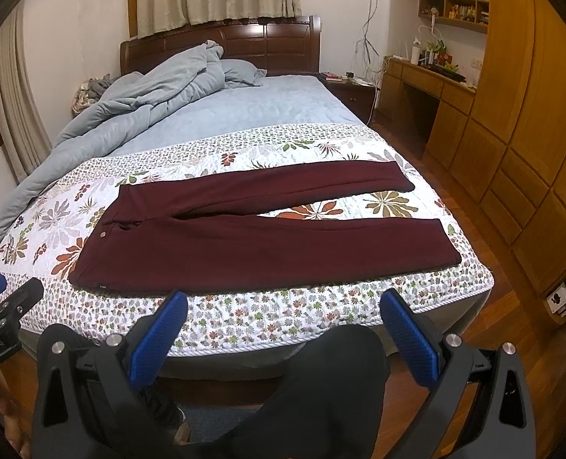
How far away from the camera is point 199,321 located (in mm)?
355

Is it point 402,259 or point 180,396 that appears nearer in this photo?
point 402,259

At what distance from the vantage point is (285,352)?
36.7cm

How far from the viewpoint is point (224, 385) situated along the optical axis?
0.642 m

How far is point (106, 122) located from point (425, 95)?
2382 millimetres

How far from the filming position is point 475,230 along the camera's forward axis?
1.111 meters

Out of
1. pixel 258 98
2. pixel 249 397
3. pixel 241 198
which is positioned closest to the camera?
pixel 241 198

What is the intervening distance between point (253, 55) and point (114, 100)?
1181 mm

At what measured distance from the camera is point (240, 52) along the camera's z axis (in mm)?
1489

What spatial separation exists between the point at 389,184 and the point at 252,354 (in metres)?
0.521

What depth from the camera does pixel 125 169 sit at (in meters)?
0.718

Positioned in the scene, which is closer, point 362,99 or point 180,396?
point 180,396

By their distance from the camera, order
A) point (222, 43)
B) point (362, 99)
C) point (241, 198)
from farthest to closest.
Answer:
point (362, 99) → point (222, 43) → point (241, 198)

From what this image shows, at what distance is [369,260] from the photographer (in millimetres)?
413

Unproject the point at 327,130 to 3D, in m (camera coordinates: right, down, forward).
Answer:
(0.168, -0.374, 0.812)

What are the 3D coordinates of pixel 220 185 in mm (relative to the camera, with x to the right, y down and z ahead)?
(-158, -112, 569)

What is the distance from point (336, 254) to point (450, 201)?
138.2cm

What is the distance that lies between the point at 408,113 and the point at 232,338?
7.514ft

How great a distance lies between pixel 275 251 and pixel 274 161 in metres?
0.332

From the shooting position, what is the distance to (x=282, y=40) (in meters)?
1.467

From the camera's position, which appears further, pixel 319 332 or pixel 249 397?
pixel 249 397

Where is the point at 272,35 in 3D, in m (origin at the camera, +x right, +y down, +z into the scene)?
(-0.086, -1.605, 1.428)

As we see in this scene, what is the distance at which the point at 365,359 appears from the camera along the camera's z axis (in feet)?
0.862
